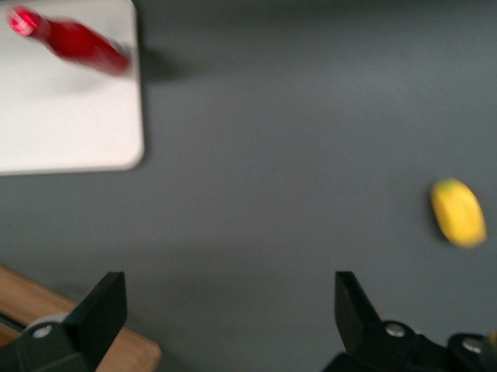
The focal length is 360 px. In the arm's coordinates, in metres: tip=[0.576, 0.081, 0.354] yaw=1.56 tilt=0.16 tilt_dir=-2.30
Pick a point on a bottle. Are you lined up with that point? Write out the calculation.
Bottle: at (69, 39)
Spot straight below the gripper: (273, 187)
Error right in the picture ≈ -0.226 m
Error up in the picture ≈ 0.191 m
Picture right, in the arm's axes = (cos(yaw), sin(yaw)) = (cos(1.56), sin(1.56)) = (0.011, 1.000)
Picture up, in the arm's axes = (-sin(yaw), cos(yaw)) = (-1.000, 0.011)
Move = error right × picture right + error up × picture up = -0.226 × (0.011, 1.000) + 0.191 × (-1.000, 0.011) = (-0.193, -0.224) m
Target = tip + move = (0.576, 0.081) + (-0.193, -0.224) = (0.383, -0.143) m
Distance to move = √((-0.193)² + (-0.224)²) = 0.296 m
Lined up (within 0.02 m)? 0.296 ≥ 0.02, so no
